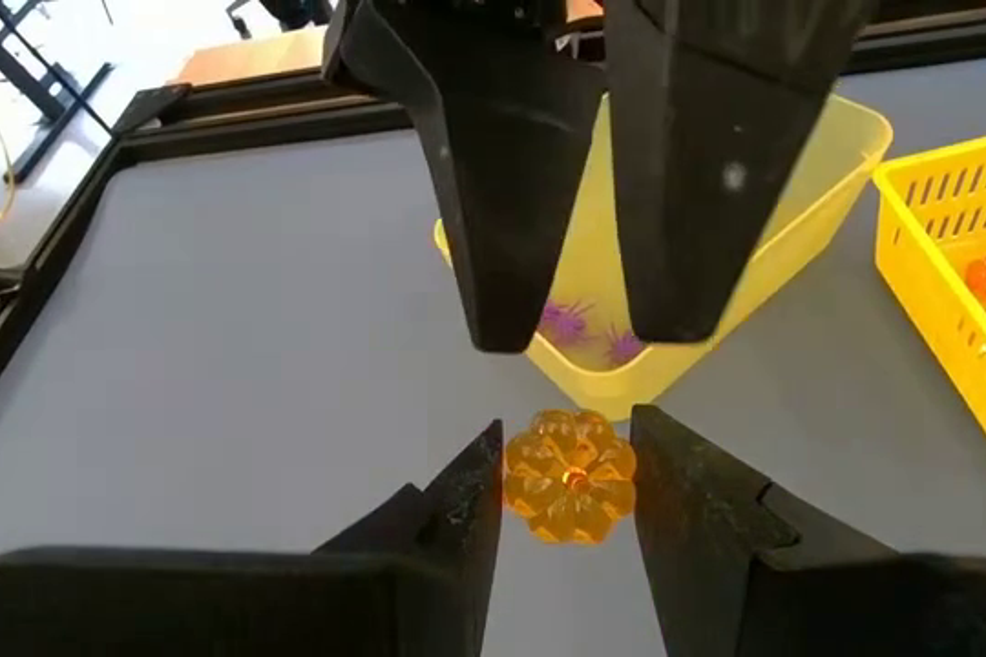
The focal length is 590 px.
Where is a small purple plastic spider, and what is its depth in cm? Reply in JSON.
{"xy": [561, 325], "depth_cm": 31.4}
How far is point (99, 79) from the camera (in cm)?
247.5
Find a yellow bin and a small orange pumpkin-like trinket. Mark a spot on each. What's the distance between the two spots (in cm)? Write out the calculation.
Yellow bin: pixel (848, 143), depth ≈ 27.6 cm
Small orange pumpkin-like trinket: pixel (568, 486), depth ≈ 9.7 cm
Gap across the image ≈ 19.4 cm
Depth gap = 27.6 − 9.7 = 17.9 cm
Total distance = √(gap across the image² + depth gap²) = √(19.4² + 17.9²) = 26.4 cm
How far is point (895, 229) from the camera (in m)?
0.254
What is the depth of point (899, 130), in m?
0.336
